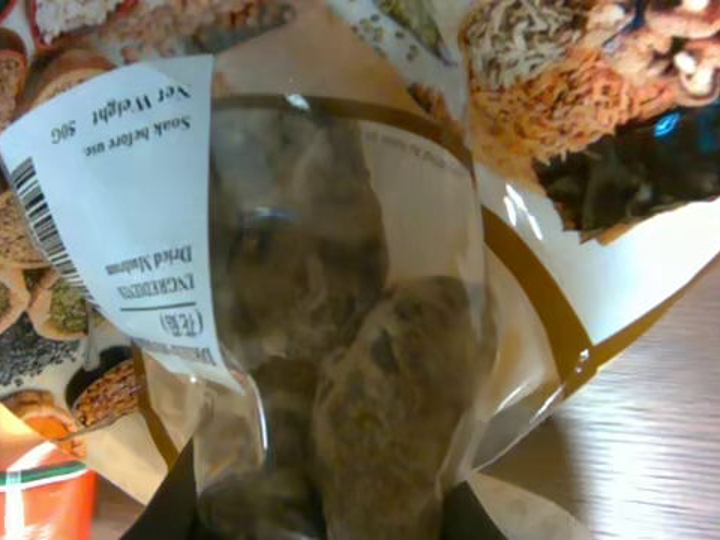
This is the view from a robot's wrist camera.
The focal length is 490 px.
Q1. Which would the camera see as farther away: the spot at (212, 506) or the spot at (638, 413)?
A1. the spot at (638, 413)

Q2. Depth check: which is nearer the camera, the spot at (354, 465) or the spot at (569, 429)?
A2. the spot at (354, 465)

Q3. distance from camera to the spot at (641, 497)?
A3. about 0.139 m

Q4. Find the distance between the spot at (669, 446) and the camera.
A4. about 0.134 m

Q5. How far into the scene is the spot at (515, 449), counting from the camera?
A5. about 0.137 m

